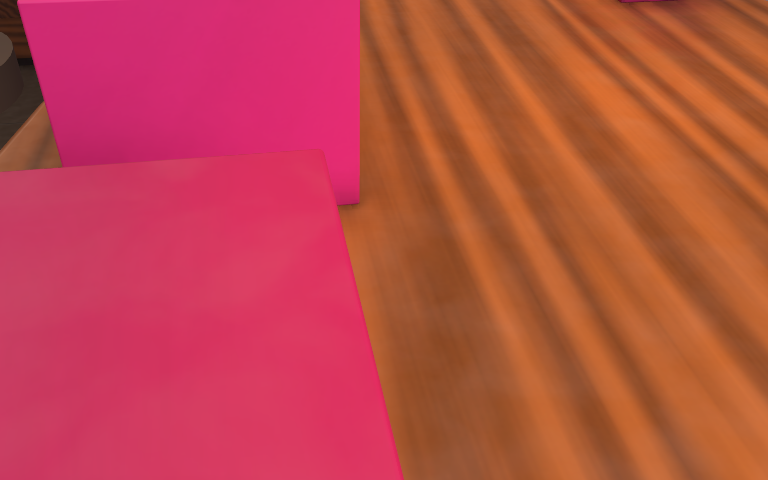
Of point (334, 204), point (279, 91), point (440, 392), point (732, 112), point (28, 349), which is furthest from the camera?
point (732, 112)

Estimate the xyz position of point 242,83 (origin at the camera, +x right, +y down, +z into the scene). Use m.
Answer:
(-0.092, -0.101, 0.469)

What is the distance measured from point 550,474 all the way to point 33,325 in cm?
26.3

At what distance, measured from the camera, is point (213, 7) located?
0.438 metres

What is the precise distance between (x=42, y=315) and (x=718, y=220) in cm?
49.0

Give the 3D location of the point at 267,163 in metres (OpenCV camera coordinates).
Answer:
(-0.038, -0.025, 0.236)

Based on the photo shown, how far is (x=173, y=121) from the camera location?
47.6 cm

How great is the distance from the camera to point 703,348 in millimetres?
427

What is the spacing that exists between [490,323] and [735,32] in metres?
0.617

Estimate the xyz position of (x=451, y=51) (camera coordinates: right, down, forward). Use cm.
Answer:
(7.3, -20.5, 78.8)

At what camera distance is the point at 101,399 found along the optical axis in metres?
0.155

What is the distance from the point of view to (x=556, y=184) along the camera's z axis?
572mm

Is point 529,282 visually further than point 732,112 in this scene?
No

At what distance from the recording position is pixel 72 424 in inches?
5.89

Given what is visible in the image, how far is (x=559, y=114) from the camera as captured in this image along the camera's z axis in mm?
671

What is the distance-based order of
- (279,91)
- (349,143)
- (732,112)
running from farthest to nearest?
(732,112) → (349,143) → (279,91)

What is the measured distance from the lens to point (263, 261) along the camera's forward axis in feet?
0.638

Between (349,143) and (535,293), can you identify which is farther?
(349,143)

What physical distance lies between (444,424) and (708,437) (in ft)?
0.447

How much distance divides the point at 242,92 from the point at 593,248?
10.27 inches

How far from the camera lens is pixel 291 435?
14.9cm

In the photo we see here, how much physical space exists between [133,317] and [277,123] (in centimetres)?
33.0

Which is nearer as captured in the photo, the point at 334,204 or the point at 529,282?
the point at 334,204
